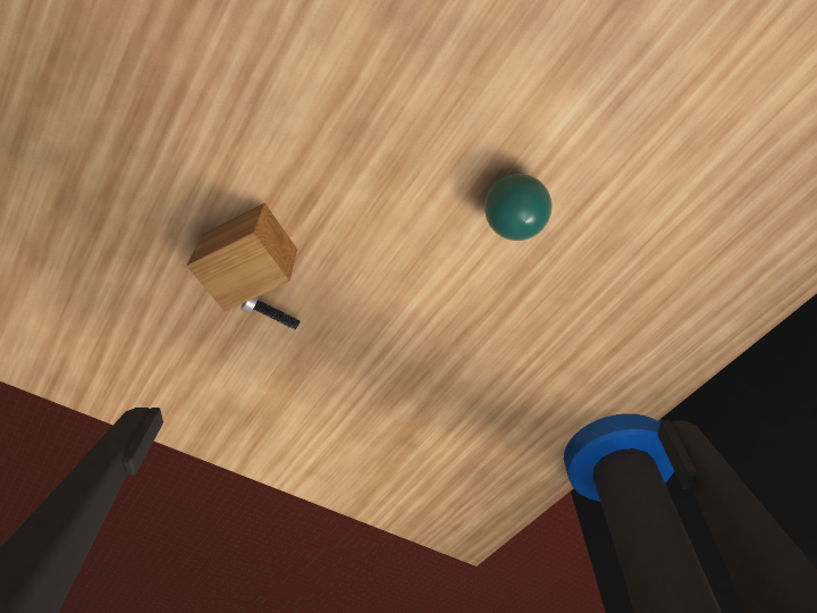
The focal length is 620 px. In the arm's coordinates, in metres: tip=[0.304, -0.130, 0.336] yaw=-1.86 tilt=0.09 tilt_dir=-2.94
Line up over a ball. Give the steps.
Ball: pixel (518, 207)
Where the gripper would land: (397, 84)
Gap right in the picture ≈ 0.068 m
Gap up in the picture ≈ -0.057 m
Picture right, in the arm's axes = (cos(yaw), sin(yaw)) = (cos(-1.86), sin(-1.86)) = (-0.285, -0.958)
Picture up, in the arm's axes = (-sin(yaw), cos(yaw)) = (0.958, -0.285)
Move = gap right * picture right + gap up * picture up = 0.068 * (-0.285, -0.958) + (-0.057) * (0.958, -0.285) = (-0.074, -0.049) m
New position = tip + move = (0.304, -0.130) + (-0.074, -0.049) = (0.230, -0.179) m
Length of the move = sqrt((-0.074)^2 + (-0.049)^2) = 0.089 m
Lined up already (within 0.02 m)? 0.089 >= 0.02, so no
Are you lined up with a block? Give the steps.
Block: pixel (243, 258)
Where the gripper would land: (397, 84)
Gap right in the picture ≈ -0.090 m
Gap up in the picture ≈ -0.089 m
Picture right, in the arm's axes = (cos(yaw), sin(yaw)) = (cos(-1.86), sin(-1.86)) = (-0.285, -0.958)
Picture up, in the arm's axes = (-sin(yaw), cos(yaw)) = (0.958, -0.285)
Move = gap right * picture right + gap up * picture up = -0.090 * (-0.285, -0.958) + (-0.089) * (0.958, -0.285) = (-0.060, 0.112) m
New position = tip + move = (0.304, -0.130) + (-0.060, 0.112) = (0.244, -0.018) m
Length of the move = sqrt((-0.060)^2 + 0.112^2) = 0.127 m
Lined up (within 0.02 m)? 0.127 >= 0.02, so no
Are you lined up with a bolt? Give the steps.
Bolt: pixel (270, 312)
Where the gripper would land: (397, 84)
Gap right in the picture ≈ -0.086 m
Gap up in the picture ≈ -0.150 m
Picture right, in the arm's axes = (cos(yaw), sin(yaw)) = (cos(-1.86), sin(-1.86)) = (-0.285, -0.958)
Picture up, in the arm's axes = (-sin(yaw), cos(yaw)) = (0.958, -0.285)
Move = gap right * picture right + gap up * picture up = -0.086 * (-0.285, -0.958) + (-0.150) * (0.958, -0.285) = (-0.119, 0.125) m
New position = tip + move = (0.304, -0.130) + (-0.119, 0.125) = (0.185, -0.005) m
Length of the move = sqrt((-0.119)^2 + 0.125^2) = 0.173 m
Lined up (within 0.02 m)? 0.173 >= 0.02, so no
